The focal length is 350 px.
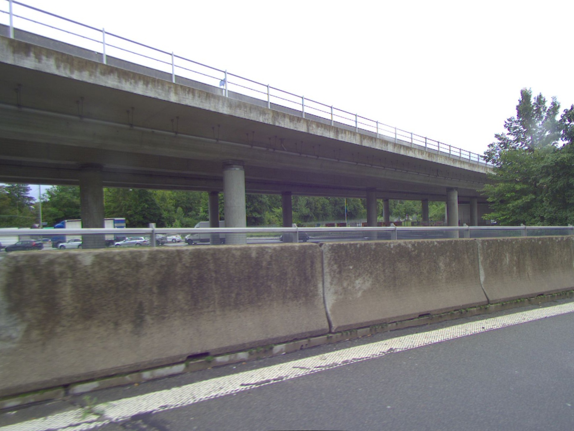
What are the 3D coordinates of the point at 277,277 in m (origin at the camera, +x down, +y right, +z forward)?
(0.67, -0.10, 3.97)

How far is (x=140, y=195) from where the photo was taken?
7094cm

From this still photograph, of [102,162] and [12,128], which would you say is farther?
[102,162]

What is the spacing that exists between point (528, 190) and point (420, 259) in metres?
16.5

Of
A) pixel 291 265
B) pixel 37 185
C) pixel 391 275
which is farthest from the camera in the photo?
pixel 37 185

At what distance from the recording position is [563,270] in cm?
667

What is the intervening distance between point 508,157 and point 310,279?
63.7 feet

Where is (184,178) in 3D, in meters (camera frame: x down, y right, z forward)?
(-3.16, -9.04, 31.96)

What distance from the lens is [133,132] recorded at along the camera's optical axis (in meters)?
15.7

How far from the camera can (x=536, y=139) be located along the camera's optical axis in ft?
62.8

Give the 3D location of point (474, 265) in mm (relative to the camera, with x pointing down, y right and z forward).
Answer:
(777, 2995, 5464)

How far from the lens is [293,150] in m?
22.1

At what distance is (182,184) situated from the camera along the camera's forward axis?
33.9 m

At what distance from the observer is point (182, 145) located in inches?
683

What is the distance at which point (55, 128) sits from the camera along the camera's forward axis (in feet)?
45.5

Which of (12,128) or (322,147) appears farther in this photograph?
(322,147)

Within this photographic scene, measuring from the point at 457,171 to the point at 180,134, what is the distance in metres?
31.3

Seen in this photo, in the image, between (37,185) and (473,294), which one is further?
(37,185)

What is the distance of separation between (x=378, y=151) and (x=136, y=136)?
15.7 meters

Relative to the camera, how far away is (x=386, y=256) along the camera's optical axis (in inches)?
185

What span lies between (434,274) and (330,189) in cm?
4330

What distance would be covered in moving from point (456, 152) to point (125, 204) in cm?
5826

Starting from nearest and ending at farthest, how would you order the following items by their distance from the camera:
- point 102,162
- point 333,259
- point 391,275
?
1. point 333,259
2. point 391,275
3. point 102,162
